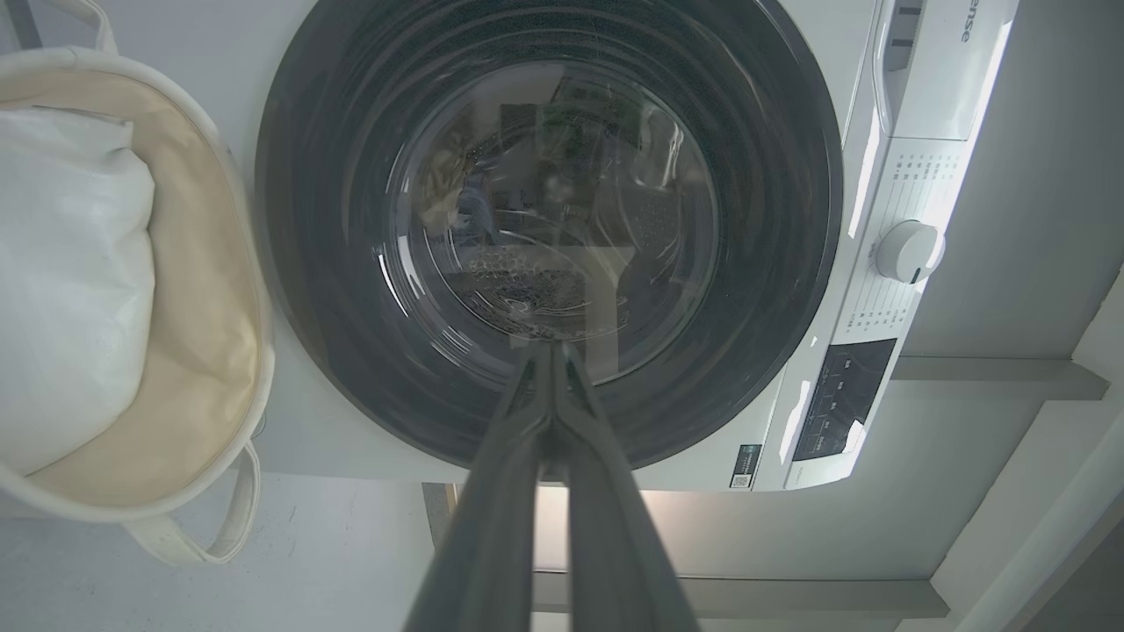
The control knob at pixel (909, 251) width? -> 5.3 cm
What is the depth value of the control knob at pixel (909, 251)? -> 40.9 cm
